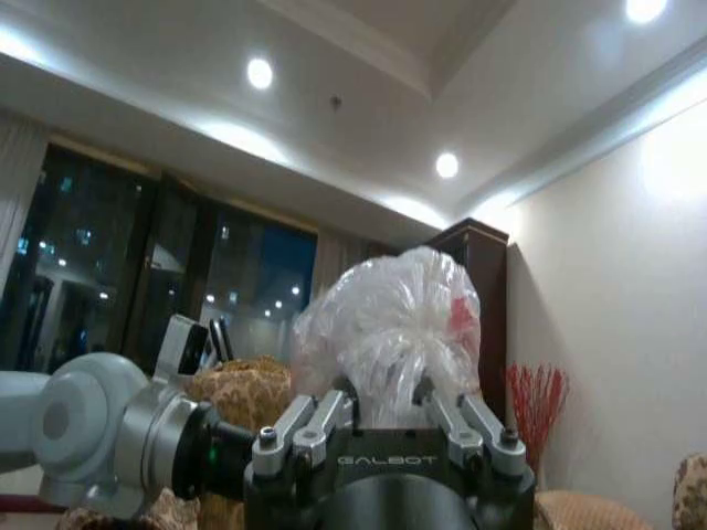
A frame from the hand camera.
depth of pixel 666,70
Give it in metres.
The camera is 2.051 metres from pixel 666,70.

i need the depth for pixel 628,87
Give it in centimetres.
Its depth is about 222.8 centimetres.

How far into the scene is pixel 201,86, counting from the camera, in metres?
Close to 2.814 metres.

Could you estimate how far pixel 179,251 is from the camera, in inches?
145.2 inches, roughly.

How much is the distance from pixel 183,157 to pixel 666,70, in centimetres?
I'd say 358.7 centimetres.

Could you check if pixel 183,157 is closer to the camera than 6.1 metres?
Yep

